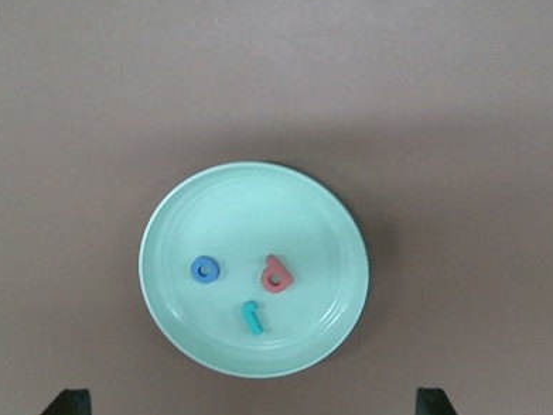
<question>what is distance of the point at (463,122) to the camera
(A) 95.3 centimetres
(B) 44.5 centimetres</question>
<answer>(B) 44.5 centimetres</answer>
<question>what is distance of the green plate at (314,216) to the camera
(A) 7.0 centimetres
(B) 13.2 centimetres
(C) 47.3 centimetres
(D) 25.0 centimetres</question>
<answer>(C) 47.3 centimetres</answer>
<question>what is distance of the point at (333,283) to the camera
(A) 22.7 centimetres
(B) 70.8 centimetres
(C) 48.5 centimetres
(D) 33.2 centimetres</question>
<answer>(C) 48.5 centimetres</answer>
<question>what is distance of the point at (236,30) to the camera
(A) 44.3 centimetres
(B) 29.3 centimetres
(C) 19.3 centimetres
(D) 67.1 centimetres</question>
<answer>(A) 44.3 centimetres</answer>
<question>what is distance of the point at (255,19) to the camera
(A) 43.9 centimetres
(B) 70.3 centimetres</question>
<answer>(A) 43.9 centimetres</answer>
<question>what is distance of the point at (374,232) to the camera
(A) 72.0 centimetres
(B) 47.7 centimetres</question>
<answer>(B) 47.7 centimetres</answer>
